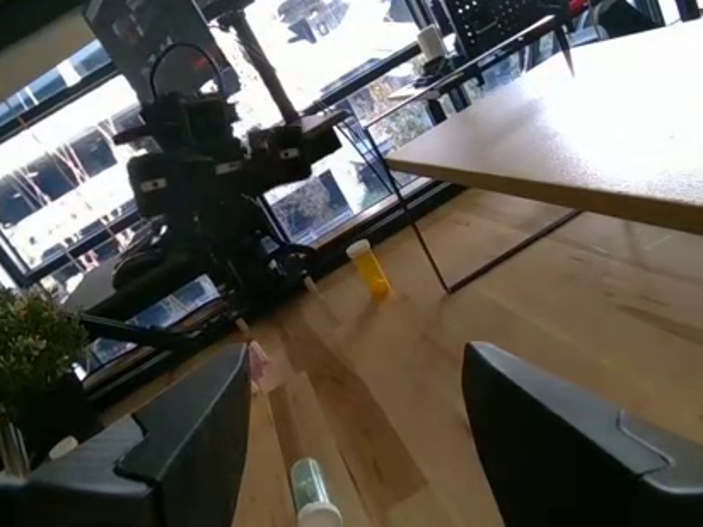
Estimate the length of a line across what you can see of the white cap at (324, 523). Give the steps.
Actual size: about 2.6 cm
Opposite edges: (299, 523), (342, 523)
Size in pixels = 342 - 299 = 43 px
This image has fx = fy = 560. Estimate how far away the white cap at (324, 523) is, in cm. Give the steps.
Depth = focal length * actual size / size in pixels = 560 * 2.6 / 43 = 33.9 cm
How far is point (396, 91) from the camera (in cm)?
320.4
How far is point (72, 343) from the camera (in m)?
0.635
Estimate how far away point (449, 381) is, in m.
0.416
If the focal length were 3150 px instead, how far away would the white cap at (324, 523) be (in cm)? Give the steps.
Depth = focal length * actual size / size in pixels = 3150 * 2.6 / 43 = 190.5 cm
